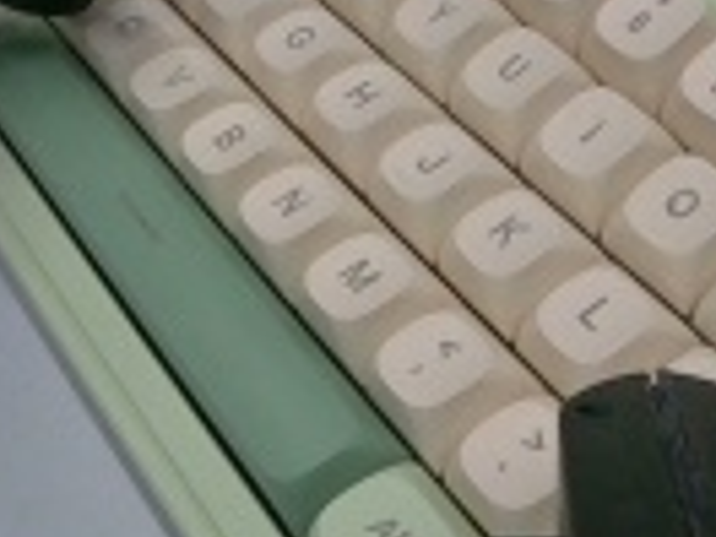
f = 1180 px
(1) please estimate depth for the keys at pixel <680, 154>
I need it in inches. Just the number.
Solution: 6.3
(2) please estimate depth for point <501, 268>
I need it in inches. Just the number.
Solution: 6.1
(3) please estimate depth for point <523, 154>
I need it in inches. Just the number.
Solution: 6.8
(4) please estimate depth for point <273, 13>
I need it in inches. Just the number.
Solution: 8.1
